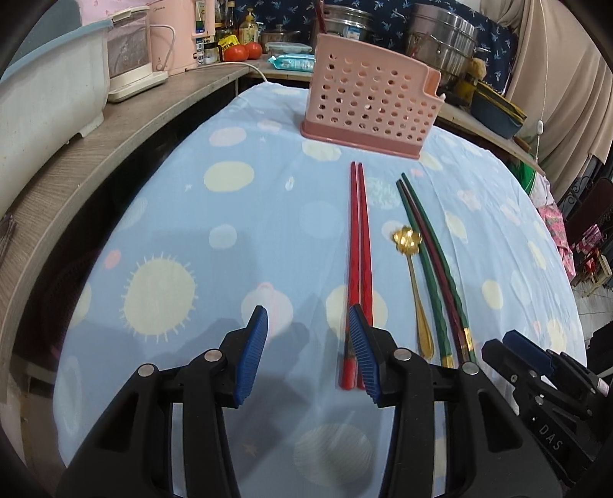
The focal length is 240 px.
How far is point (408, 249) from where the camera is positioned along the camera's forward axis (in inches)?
7.83

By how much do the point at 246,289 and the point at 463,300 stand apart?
0.612 feet

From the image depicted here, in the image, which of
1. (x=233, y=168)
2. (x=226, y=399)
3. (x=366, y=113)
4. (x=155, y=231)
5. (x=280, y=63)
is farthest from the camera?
(x=280, y=63)

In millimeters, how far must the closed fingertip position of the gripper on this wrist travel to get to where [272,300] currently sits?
36

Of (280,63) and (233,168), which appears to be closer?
(233,168)

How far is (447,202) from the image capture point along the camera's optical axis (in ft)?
0.841

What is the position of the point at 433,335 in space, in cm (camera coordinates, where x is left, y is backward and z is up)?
(-9.8, -15.5, -6.8)

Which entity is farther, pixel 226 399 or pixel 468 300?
pixel 468 300

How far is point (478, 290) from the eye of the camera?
185mm

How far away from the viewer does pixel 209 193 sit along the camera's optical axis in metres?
0.208

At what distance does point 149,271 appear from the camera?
154 mm

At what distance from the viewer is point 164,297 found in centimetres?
14.5

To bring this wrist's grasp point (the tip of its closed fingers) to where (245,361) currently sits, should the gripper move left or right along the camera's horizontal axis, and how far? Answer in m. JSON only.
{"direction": "left", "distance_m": 0.022}

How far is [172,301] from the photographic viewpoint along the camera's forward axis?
0.145m

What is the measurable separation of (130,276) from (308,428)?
0.556ft

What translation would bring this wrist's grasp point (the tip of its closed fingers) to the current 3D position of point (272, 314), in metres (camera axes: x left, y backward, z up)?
(0.023, -0.022, -0.009)

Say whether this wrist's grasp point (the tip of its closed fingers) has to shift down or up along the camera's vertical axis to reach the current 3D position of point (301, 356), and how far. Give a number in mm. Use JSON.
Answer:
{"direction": "down", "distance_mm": 33}

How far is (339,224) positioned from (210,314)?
13.0 centimetres

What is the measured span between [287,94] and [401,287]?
41.8 centimetres

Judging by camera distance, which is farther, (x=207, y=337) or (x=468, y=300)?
(x=468, y=300)

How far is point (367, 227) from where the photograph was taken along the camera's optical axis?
20.9 centimetres

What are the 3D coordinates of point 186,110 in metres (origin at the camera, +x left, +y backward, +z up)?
(0.202, -0.307, 0.230)

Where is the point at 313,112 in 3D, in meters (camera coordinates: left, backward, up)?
(-0.009, -0.267, 0.174)

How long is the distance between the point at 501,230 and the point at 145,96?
25.19 inches

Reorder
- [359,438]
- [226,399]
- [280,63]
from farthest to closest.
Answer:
[280,63]
[359,438]
[226,399]

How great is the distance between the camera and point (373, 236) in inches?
8.06

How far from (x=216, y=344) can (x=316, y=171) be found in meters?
0.197
